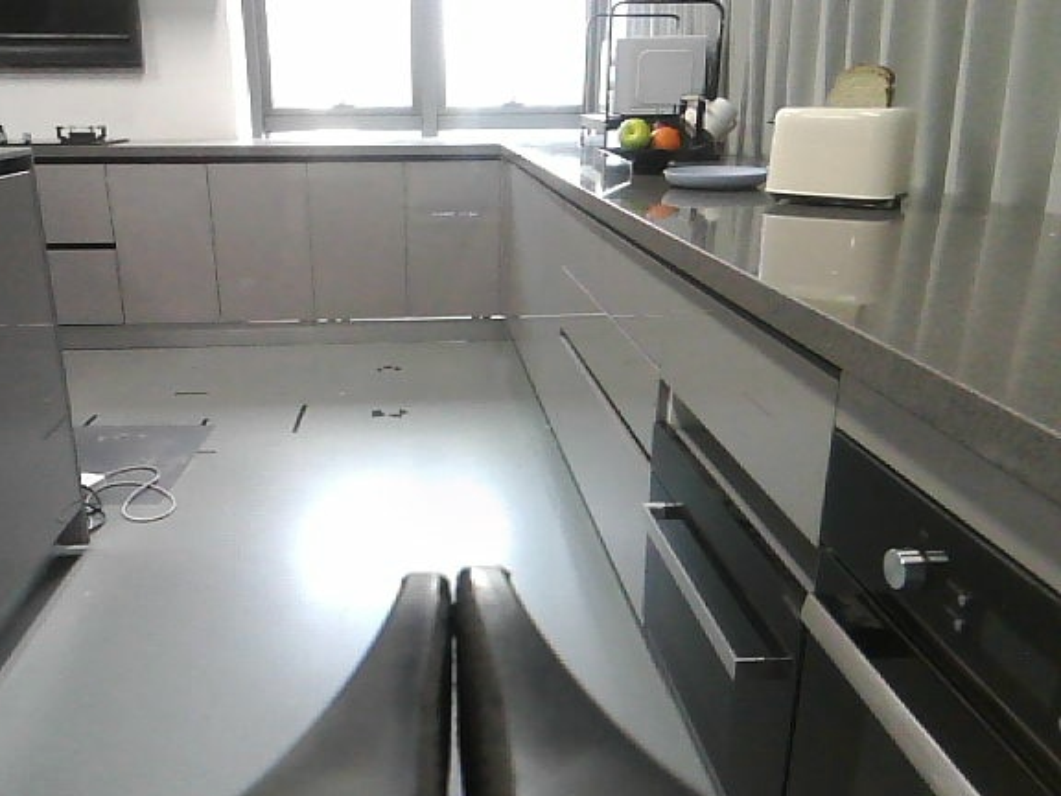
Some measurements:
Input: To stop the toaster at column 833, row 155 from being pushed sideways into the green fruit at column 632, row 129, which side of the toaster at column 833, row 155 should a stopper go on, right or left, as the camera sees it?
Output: left
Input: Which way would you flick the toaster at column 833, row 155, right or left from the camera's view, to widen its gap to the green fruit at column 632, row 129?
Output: right
